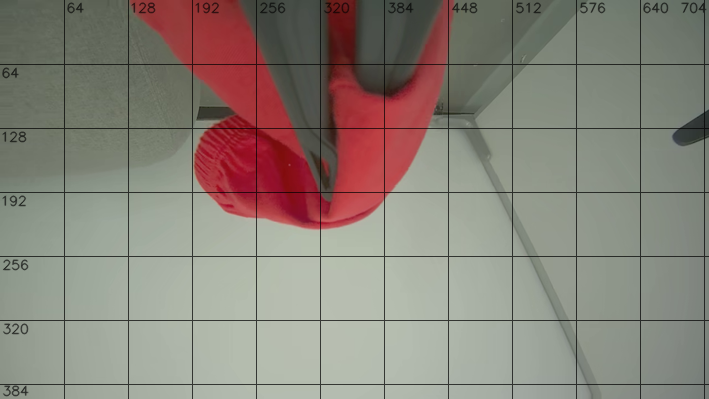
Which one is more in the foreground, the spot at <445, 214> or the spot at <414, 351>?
spot at <414, 351>

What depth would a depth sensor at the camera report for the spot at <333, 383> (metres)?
0.576

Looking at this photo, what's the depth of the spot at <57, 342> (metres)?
0.449

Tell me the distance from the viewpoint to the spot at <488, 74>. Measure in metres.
0.950

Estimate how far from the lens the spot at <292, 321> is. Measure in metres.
0.603

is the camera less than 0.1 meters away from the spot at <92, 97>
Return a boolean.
False

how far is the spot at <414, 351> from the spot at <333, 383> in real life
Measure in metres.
0.216

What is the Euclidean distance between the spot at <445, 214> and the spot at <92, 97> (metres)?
0.876

